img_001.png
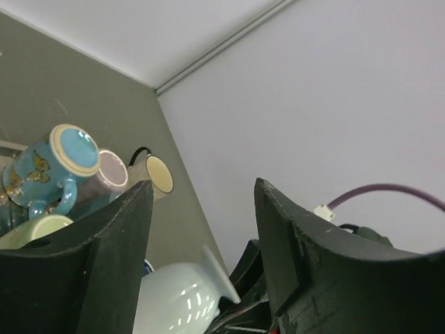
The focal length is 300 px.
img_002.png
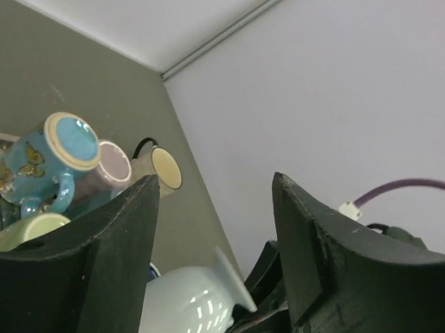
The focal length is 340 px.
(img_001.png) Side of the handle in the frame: left.
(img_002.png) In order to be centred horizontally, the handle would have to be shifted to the right.
